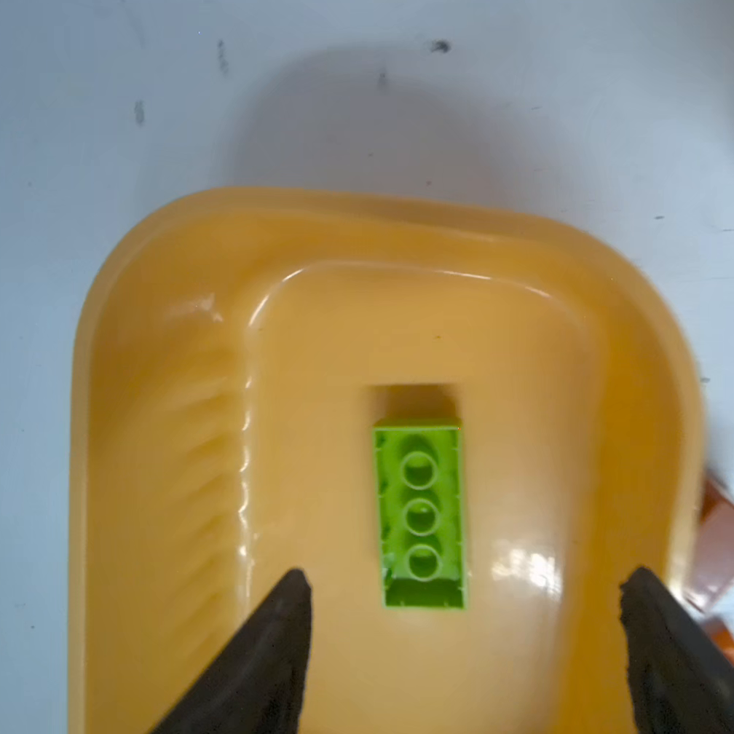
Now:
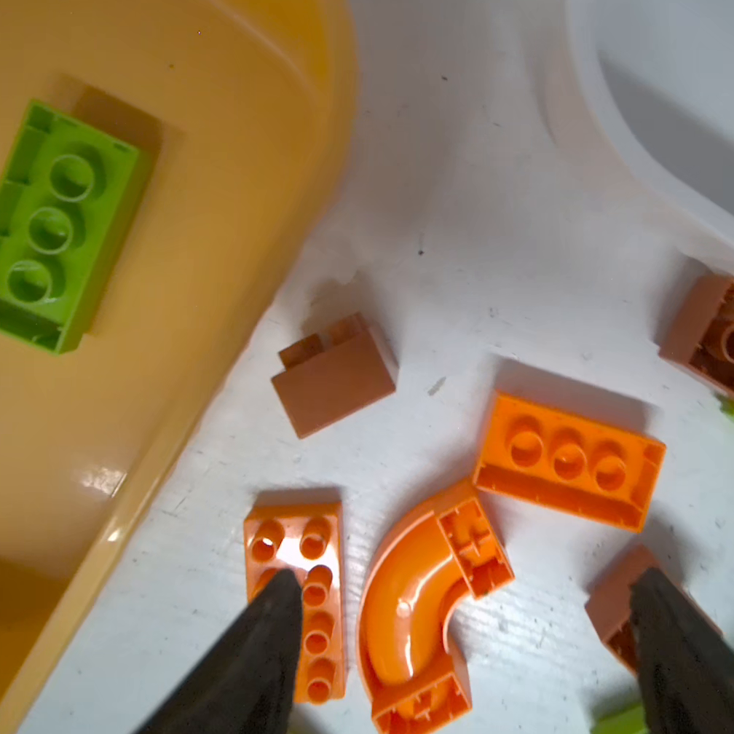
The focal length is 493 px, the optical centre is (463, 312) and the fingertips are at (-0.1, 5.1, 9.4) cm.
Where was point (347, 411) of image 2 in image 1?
out of view
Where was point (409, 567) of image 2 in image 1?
out of view
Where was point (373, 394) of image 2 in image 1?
out of view
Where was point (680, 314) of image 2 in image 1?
out of view
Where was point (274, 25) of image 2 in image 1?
[505, 266]
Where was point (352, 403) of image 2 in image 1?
out of view
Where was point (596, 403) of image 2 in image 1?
out of view
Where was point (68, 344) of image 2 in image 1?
[467, 597]
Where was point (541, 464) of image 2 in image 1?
out of view
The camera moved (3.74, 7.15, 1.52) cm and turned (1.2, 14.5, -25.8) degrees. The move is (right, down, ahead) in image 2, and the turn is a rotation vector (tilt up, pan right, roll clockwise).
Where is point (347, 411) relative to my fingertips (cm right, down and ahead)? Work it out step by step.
Same point in image 1: out of view, so can't triangulate
Depth by eye ≈ 14.5 cm
Right of the camera ≈ -3.4 cm
Down from the camera ≈ 2.7 cm
From the fingertips = (right, down, depth) − fingertips = (-3.4, 2.7, 14.5) − (-0.1, 5.1, 9.4) = (-3.3, -2.4, 5.1) cm
Would closing now pinch that exact spot? no
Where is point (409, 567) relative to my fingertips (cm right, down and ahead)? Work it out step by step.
Same point in image 1: out of view, so can't triangulate
Depth by eye ≈ 17.2 cm
Right of the camera ≈ -1.9 cm
Down from the camera ≈ 8.3 cm
From the fingertips = (right, down, depth) − fingertips = (-1.9, 8.3, 17.2) − (-0.1, 5.1, 9.4) = (-1.8, 3.2, 7.8) cm
Would closing now pinch that exact spot? no
